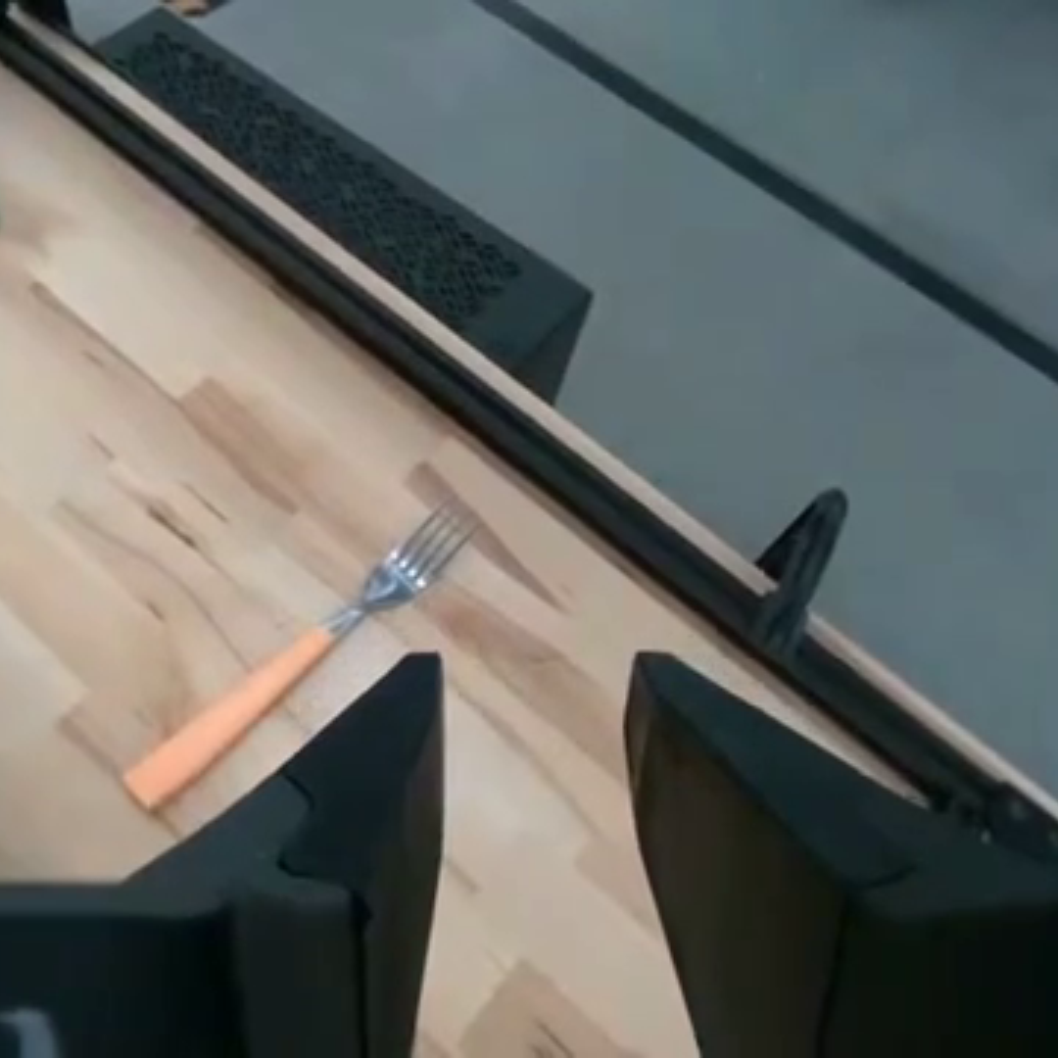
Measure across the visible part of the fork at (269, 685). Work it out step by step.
Real span ≈ 21.0 cm
Edges: (135, 799), (472, 514)
Span in pixels = √((472 - 135)² + (799 - 514)²) = 441 px
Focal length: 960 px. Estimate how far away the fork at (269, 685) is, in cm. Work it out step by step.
Distance = focal length · real span / span in pixels = 960 · 21.0 / 441 = 45.7 cm
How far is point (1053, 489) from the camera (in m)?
1.627
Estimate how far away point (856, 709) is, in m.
0.455
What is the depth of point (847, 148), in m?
1.989
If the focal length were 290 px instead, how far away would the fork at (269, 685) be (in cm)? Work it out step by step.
Distance = focal length · real span / span in pixels = 290 · 21.0 / 441 = 13.8 cm
